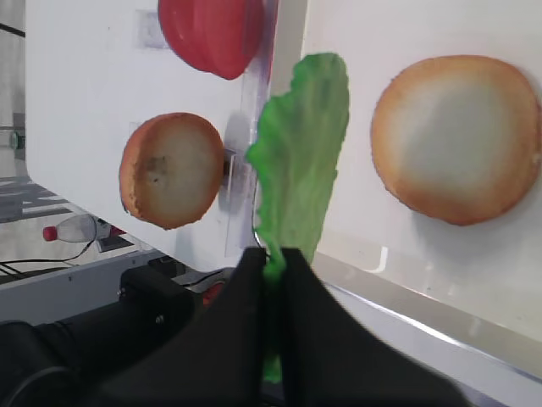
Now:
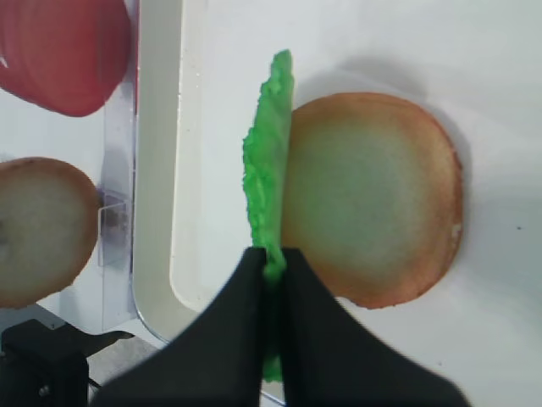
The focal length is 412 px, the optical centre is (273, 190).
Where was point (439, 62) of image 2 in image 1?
[525, 31]
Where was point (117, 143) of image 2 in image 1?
[242, 109]
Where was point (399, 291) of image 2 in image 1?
[485, 209]
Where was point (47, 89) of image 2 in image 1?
[213, 55]
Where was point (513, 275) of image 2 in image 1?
out of view
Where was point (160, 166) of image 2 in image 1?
hidden
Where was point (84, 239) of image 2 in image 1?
[211, 184]
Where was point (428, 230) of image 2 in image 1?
[512, 158]
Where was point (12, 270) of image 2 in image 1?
[166, 197]
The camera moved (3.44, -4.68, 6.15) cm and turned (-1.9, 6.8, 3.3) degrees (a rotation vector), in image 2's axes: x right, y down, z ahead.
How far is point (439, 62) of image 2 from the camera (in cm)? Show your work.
In image 1: (525, 31)
Lens distortion: small
Without the rotation = (525, 31) rotated by (1.9, -6.8, -3.3) degrees = (456, 13)
Parallax in y = 13 − 62 = -49 px
Pixels from centre = 13 − 190 = -177 px
Depth = (focal length × move down − pixels from centre × move ahead) / parallax = (412 × (-4.68) − (-177) × 6.15) / (-49) = (-1928.16 − (-1088.55)) / (-49) = -839.61 / (-49) = 17.1 cm
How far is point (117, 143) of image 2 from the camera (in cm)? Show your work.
In image 1: (242, 109)
Lens distortion: small
Without the rotation = (242, 109) rotated by (1.9, -6.8, -3.3) degrees = (187, 97)
Parallax in x = 187 − 117 = 70 px
Pixels from centre = 187 − 273 = -86 px
Depth = (focal length × move right − pixels from centre × move ahead) / parallax = (412 × 3.44 − (-86) × 6.15) / 70 = (1417.28 − (-528.9)) / 70 = 1946.18 / 70 = 27.8 cm
